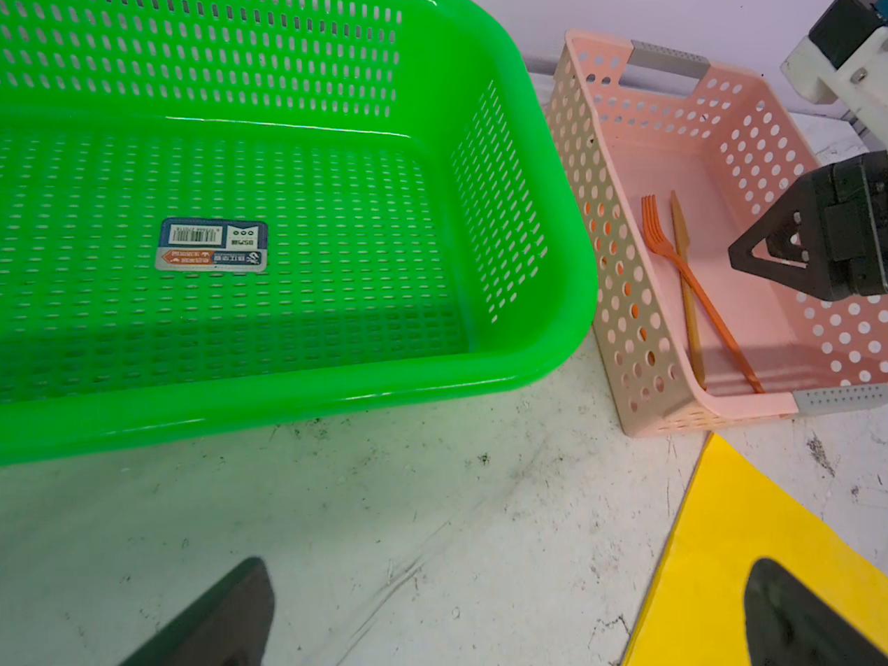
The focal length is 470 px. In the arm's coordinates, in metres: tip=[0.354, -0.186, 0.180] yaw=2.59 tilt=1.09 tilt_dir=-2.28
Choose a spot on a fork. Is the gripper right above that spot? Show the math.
Fork: at (662, 247)
Spot straight below the gripper: (407, 634)
Gap right in the image ≈ 0.178 m
Gap up in the image ≈ 0.259 m
Image right, in the arm's axes = (cos(yaw), sin(yaw)) = (cos(2.59), sin(2.59)) = (-0.852, 0.524)
Image up, in the arm's axes = (-sin(yaw), cos(yaw)) = (-0.524, -0.852)
Move = gap right × image right + gap up × image up = 0.178 × (-0.852, 0.524) + 0.259 × (-0.524, -0.852) = (-0.287, -0.127) m
New position = tip + move = (0.354, -0.186) + (-0.287, -0.127) = (0.067, -0.313) m
Distance to move = √((-0.287)² + (-0.127)²) = 0.314 m
Lined up (within 0.02 m)? 0.314 ≥ 0.02, so no
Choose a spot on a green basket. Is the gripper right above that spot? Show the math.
Green basket: at (112, 72)
Spot straight below the gripper: (407, 634)
Gap right in the image ≈ -0.207 m
Gap up in the image ≈ 0.256 m
Image right, in the arm's axes = (cos(yaw), sin(yaw)) = (cos(2.59), sin(2.59)) = (-0.852, 0.524)
Image up, in the arm's axes = (-sin(yaw), cos(yaw)) = (-0.524, -0.852)
Move = gap right × image right + gap up × image up = -0.207 × (-0.852, 0.524) + 0.256 × (-0.524, -0.852) = (0.042, -0.327) m
New position = tip + move = (0.354, -0.186) + (0.042, -0.327) = (0.396, -0.513) m
Distance to move = √(0.042² + (-0.327)²) = 0.330 m
Lined up (within 0.02 m)? 0.330 ≥ 0.02, so no
